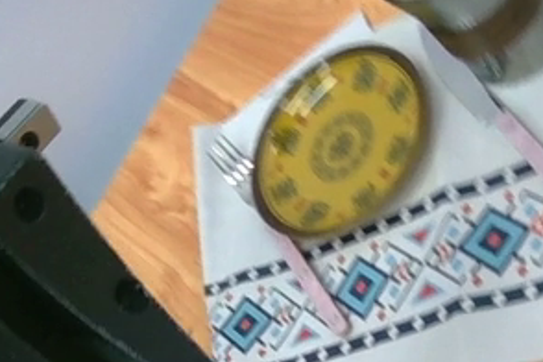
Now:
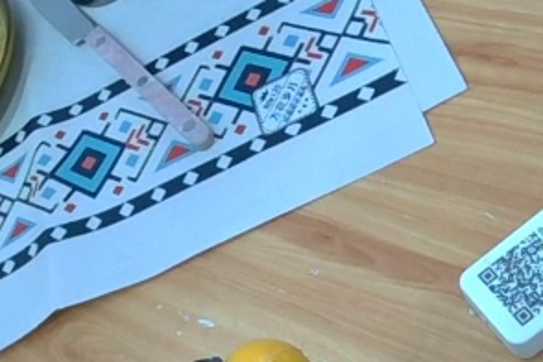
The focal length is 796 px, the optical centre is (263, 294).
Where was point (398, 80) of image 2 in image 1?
out of view
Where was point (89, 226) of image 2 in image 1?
[495, 301]
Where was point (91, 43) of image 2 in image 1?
[498, 126]
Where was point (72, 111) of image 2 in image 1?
[479, 188]
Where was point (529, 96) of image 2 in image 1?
out of view
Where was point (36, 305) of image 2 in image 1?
out of view
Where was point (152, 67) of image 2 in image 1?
out of view
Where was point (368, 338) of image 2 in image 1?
out of view
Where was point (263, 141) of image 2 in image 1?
out of view
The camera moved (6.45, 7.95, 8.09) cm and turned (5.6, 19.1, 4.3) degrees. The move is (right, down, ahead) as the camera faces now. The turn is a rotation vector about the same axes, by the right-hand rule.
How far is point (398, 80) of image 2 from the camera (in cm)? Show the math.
In image 1: out of view, so can't triangulate
Depth by eye ≈ 35.0 cm
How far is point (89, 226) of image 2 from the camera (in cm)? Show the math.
In image 1: (495, 301)
Lens distortion: small
Without the rotation = (495, 301) rotated by (-5.6, -19.1, -4.3) degrees = (227, 371)
Disparity in y = 371 − 226 = 145 px
Pixels from centre = 371 − 294 = 77 px
Depth = (focal length × move down − pixels from centre × move ahead) ÷ disparity = (796 × 7.95 − 77 × 8.09) ÷ 145 = (6328.2 − 622.93) ÷ 145 = 5705.27 ÷ 145 = 39.3 cm
